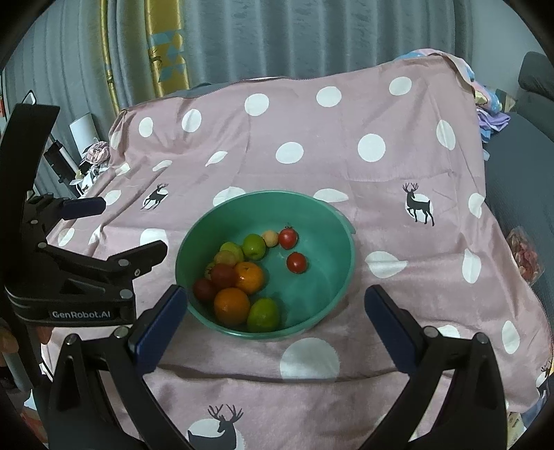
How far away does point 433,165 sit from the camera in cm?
36.0

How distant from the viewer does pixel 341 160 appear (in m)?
0.472

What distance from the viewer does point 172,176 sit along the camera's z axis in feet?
1.703

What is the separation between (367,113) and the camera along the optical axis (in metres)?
0.439

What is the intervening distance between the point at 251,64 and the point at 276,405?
3.569 feet

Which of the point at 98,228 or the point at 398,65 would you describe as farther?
the point at 398,65

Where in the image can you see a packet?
[525,258]

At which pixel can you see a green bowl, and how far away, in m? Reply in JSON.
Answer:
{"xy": [322, 277], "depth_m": 0.279}

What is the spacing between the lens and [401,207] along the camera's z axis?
38.3cm

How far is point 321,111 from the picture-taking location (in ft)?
1.590

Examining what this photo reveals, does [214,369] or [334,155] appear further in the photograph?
[334,155]

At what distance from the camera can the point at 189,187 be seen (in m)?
0.466

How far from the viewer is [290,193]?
295mm

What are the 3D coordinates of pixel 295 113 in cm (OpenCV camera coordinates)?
(4.4, -29.9, 50.5)

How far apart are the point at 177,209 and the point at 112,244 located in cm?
16.8

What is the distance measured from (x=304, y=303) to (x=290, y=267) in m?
0.053

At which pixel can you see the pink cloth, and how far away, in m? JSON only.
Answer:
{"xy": [346, 166], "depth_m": 0.462}

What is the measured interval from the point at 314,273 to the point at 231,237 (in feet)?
0.443

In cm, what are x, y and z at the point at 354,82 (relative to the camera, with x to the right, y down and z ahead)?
(20.4, -38.4, 44.5)

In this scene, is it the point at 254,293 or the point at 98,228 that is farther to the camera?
the point at 98,228
